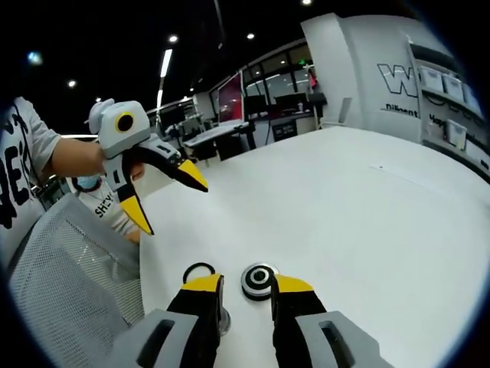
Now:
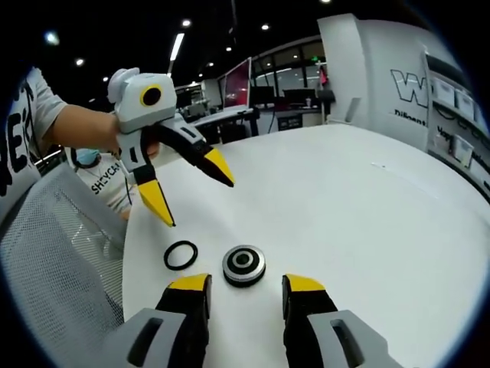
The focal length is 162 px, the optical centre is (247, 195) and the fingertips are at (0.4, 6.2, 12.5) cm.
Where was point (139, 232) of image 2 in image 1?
[154, 255]
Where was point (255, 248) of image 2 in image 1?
[269, 265]
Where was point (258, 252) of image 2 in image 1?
[273, 268]
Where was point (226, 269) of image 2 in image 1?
[244, 285]
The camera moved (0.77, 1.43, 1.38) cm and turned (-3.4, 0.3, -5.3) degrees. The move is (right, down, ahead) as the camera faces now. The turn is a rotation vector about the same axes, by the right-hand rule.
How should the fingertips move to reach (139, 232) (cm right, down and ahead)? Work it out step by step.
In image 1: (154, 255)
Lens distortion: too large to triangulate
Estimated depth ≈ 21.6 cm
Right of the camera ≈ -17.3 cm
Down from the camera ≈ 6.0 cm
Offset = (right, down, depth) − fingertips = (-17.3, 6.0, 21.6) − (0.4, 6.2, 12.5) = (-17.7, -0.2, 9.1) cm
Between the fingers? no
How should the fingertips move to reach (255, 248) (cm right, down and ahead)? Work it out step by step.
In image 1: (269, 265)
Lens distortion: small
Corrected for the turn = (269, 265) rotated by (3.4, -0.3, 5.3) degrees = (262, 255)
Shift in x = 262 − 255 = 7 px, too small to triangulate
Estimated depth ≈ 15.2 cm
Right of the camera ≈ 0.8 cm
Down from the camera ≈ 5.2 cm
Offset = (right, down, depth) − fingertips = (0.8, 5.2, 15.2) − (0.4, 6.2, 12.5) = (0.4, -1.0, 2.7) cm
Between the fingers? no
